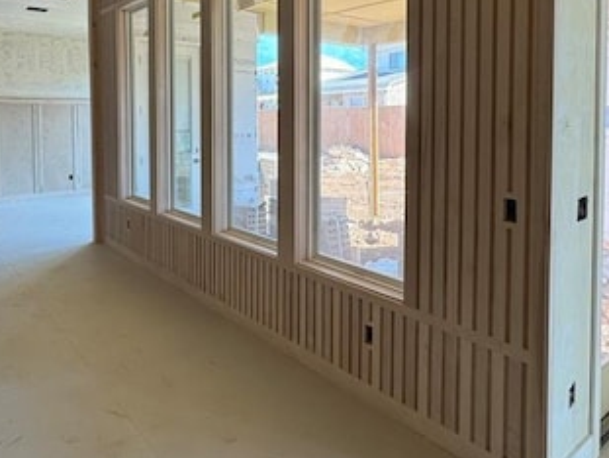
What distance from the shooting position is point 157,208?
4730 millimetres

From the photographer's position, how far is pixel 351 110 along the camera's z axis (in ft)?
9.10

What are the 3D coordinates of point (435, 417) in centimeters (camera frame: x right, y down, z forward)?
(58, 79, 240)

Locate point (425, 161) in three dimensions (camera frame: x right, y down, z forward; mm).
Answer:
(531, -305, 2211)

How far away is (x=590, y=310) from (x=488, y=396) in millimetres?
535

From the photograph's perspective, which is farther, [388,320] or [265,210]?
[265,210]

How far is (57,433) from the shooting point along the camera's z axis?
8.49 feet

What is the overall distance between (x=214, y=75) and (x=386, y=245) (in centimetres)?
184

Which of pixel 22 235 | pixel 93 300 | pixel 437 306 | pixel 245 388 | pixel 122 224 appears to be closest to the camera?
pixel 437 306

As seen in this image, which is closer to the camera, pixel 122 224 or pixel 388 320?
pixel 388 320

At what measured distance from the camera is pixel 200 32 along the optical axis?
12.1ft

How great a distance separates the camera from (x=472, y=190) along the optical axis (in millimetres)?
2048

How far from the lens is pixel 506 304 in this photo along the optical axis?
2.02 meters

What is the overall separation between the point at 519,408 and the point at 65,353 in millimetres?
2602

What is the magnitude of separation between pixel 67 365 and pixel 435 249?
2.26 m

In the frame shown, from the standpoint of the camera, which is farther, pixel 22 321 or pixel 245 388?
pixel 22 321

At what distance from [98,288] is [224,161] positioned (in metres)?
1.65

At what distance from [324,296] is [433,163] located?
3.48 ft

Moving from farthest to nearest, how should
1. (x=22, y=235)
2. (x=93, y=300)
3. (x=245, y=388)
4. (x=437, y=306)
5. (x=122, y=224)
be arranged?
(x=22, y=235)
(x=122, y=224)
(x=93, y=300)
(x=245, y=388)
(x=437, y=306)

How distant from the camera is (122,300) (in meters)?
4.26

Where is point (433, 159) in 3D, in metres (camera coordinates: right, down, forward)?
(0.56, -0.31, 2.18)

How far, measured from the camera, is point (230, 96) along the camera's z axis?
3.71m

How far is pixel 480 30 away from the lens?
1882 millimetres
